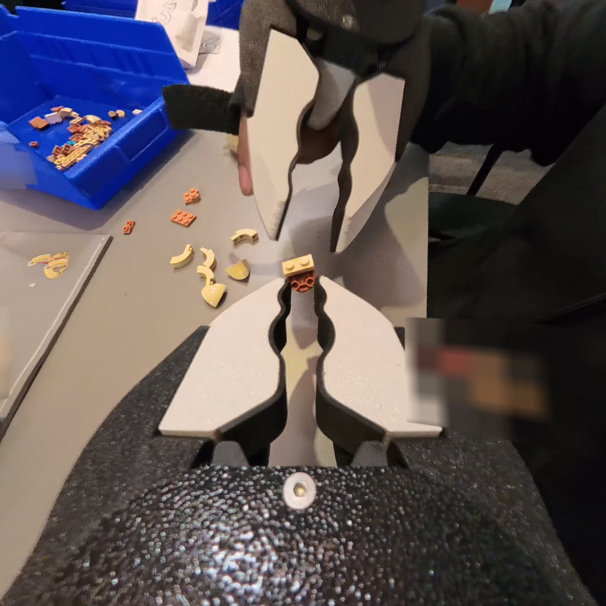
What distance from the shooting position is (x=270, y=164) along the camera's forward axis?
131 millimetres

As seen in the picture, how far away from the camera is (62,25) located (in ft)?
1.167

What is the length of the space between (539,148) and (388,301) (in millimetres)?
275

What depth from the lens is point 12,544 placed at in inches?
6.69

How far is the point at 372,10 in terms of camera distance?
13.2 centimetres

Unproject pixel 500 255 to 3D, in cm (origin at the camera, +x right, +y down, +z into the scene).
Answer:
(19.7, -4.7, 27.4)

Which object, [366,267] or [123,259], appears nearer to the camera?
[366,267]

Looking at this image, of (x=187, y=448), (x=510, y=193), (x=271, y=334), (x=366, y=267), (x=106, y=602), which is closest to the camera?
(x=106, y=602)

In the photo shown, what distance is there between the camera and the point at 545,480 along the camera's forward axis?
0.580ft

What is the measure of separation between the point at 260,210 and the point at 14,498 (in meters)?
0.249

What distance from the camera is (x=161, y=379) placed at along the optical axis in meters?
0.075

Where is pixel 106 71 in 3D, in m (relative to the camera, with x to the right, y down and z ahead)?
(-0.270, -0.316, 0.379)

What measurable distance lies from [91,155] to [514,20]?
422 millimetres

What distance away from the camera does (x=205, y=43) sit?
0.406m

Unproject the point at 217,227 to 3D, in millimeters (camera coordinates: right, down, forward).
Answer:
(-91, -80, 294)

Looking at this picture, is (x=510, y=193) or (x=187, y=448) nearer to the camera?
(x=187, y=448)

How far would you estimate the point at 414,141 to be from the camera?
31.1 centimetres

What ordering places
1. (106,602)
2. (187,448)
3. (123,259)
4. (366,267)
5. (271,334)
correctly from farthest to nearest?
(123,259) > (366,267) > (271,334) > (187,448) > (106,602)

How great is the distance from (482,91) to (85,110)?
0.537 m

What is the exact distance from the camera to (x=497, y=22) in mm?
248

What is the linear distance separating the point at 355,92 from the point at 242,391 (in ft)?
0.493

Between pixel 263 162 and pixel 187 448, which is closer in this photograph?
pixel 187 448

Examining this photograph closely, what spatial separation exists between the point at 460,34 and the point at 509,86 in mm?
71
